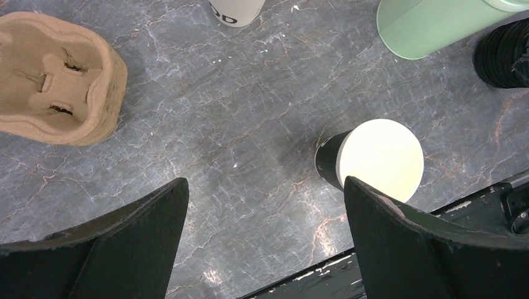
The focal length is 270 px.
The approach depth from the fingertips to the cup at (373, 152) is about 79 mm.
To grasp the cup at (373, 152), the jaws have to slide right.
